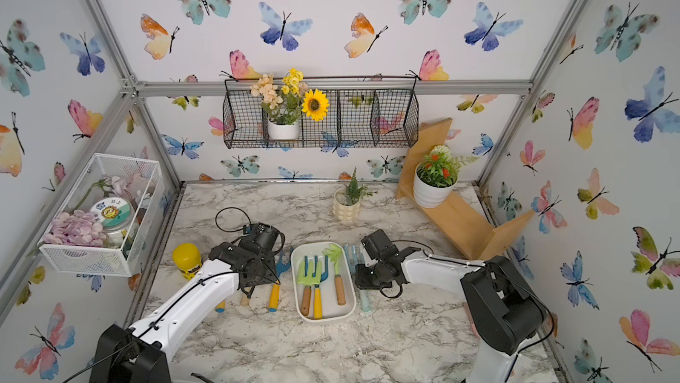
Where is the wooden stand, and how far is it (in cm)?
(461, 221), 103.3 cm
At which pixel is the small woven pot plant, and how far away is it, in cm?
(346, 200), 104.4 cm
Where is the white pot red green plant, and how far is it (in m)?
(434, 181), 0.967 m
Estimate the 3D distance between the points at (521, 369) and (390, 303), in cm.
35.5
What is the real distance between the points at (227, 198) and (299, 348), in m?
0.603
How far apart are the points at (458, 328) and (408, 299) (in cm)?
15.0
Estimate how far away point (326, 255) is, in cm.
100.4
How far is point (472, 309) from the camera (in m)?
0.520
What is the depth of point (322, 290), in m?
0.947
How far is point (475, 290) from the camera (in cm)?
49.7
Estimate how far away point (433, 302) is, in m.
0.934
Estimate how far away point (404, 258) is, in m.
0.697
